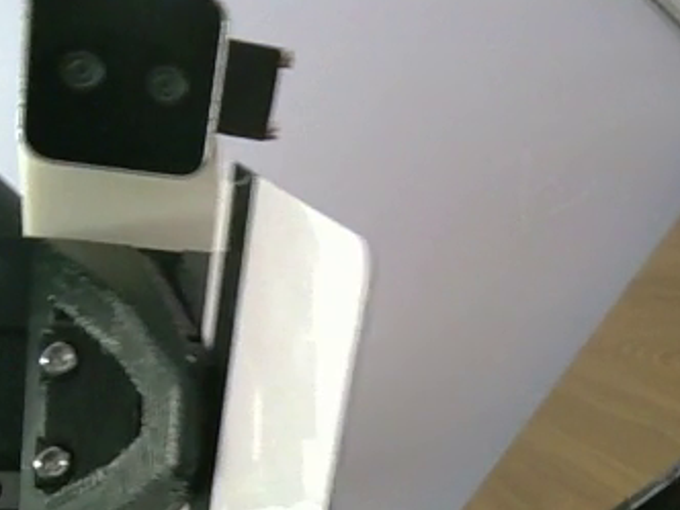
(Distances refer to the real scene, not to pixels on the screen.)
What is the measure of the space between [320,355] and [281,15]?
0.662 m

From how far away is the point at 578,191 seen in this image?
75.1 cm

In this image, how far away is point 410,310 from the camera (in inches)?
28.53

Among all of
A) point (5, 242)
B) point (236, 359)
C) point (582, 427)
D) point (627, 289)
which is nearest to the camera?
point (236, 359)

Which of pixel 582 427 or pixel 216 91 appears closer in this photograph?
pixel 216 91

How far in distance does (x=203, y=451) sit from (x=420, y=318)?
0.621m

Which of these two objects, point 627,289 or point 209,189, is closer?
point 209,189

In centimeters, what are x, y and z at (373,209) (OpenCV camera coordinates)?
(3.0, -3.9, 71.9)

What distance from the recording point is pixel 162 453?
0.117 metres

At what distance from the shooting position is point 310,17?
0.710 metres

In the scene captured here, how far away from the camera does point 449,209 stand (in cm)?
73.1

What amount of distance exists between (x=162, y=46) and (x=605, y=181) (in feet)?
2.106

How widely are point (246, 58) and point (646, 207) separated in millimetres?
651

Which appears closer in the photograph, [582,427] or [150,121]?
[150,121]

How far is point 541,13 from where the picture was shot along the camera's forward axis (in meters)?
0.746

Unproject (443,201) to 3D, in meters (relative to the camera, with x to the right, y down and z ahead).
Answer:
(0.093, -0.047, 0.730)

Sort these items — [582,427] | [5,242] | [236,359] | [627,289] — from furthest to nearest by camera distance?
[627,289], [582,427], [5,242], [236,359]

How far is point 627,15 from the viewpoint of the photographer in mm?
761

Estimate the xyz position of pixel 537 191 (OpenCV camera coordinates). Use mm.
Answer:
(182, -57, 744)

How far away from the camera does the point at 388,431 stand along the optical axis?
720 mm

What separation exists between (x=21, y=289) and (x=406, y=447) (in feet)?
1.927

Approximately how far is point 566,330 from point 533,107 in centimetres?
20.8

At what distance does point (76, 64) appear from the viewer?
0.585ft
